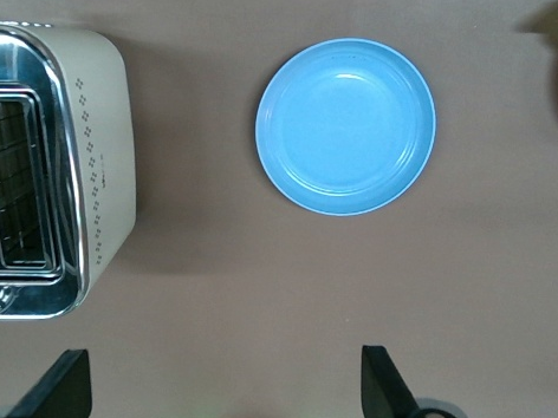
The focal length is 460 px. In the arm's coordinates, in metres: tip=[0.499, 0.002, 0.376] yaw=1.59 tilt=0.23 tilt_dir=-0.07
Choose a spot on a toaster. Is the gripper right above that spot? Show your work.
Toaster: pixel (32, 95)
Where the gripper would land: (254, 137)
Error right in the image ≈ -0.161 m
Error up in the image ≈ 0.071 m
Image right, in the arm's axes = (cos(yaw), sin(yaw)) = (cos(1.59), sin(1.59)) = (-0.019, 1.000)
Image up, in the arm's axes = (-sin(yaw), cos(yaw)) = (-1.000, -0.019)
Move = error right × image right + error up × image up = -0.161 × (-0.019, 1.000) + 0.071 × (-1.000, -0.019) = (-0.068, -0.162) m
New position = tip + move = (0.499, 0.002) + (-0.068, -0.162) = (0.431, -0.160) m
Length of the move = √((-0.068)² + (-0.162)²) = 0.176 m
Lined up (within 0.02 m)? 0.176 ≥ 0.02, so no
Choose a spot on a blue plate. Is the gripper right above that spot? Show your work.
Blue plate: pixel (346, 112)
Where the gripper would land: (254, 137)
Error right in the image ≈ 0.104 m
Error up in the image ≈ 0.023 m
Image right, in the arm's axes = (cos(yaw), sin(yaw)) = (cos(1.59), sin(1.59)) = (-0.019, 1.000)
Image up, in the arm's axes = (-sin(yaw), cos(yaw)) = (-1.000, -0.019)
Move = error right × image right + error up × image up = 0.104 × (-0.019, 1.000) + 0.023 × (-1.000, -0.019) = (-0.025, 0.104) m
New position = tip + move = (0.499, 0.002) + (-0.025, 0.104) = (0.474, 0.106) m
Length of the move = √((-0.025)² + 0.104²) = 0.107 m
Lined up (within 0.02 m)? 0.107 ≥ 0.02, so no
